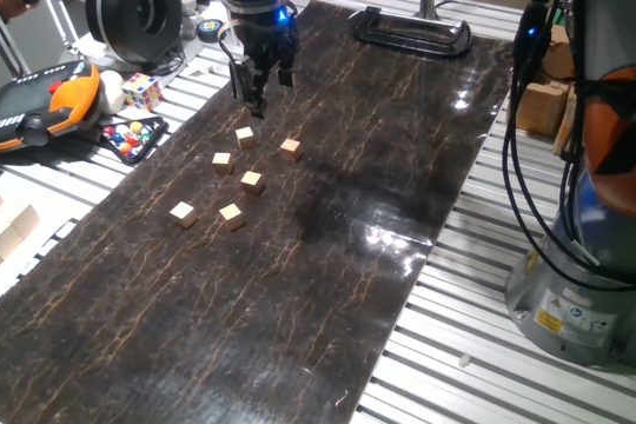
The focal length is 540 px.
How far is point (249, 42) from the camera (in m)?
0.730
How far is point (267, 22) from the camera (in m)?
0.710
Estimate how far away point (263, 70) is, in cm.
76.1
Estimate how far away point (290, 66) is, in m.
0.835
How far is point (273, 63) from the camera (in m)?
0.789
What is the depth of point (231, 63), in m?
0.731
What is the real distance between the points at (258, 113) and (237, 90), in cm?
5.5
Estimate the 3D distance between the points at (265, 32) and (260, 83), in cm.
7.7
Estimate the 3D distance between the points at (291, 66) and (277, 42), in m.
0.069
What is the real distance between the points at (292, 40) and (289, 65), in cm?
3.8
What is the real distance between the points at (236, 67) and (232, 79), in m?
0.021
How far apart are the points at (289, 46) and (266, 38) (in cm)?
11.8
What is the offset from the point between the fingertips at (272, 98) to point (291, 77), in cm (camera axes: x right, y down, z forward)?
2.8, -3.5, 1.0
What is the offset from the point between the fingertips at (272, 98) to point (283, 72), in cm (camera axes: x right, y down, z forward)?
1.5, -4.3, 1.1
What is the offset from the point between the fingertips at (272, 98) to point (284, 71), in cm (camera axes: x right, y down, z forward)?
1.7, -4.4, 0.8
